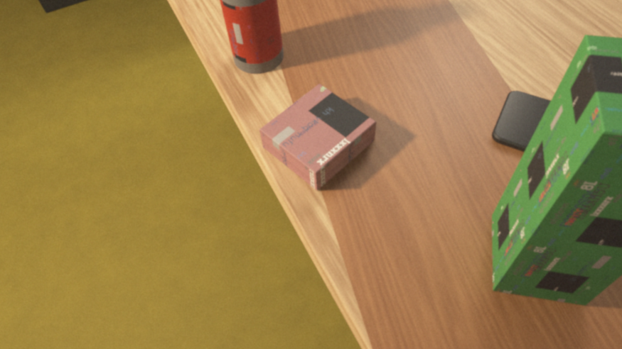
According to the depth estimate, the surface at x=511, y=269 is three hundred fifty-four millimetres from the camera.
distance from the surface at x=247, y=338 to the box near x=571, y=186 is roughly eight hundred seventy-two millimetres
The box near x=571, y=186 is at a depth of two hundred sixty-three millimetres.
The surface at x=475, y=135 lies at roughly four hundred eighty-two millimetres from the camera.
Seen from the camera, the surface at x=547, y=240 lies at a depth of three hundred twelve millimetres.
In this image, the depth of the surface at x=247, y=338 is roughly one thousand eighteen millimetres.
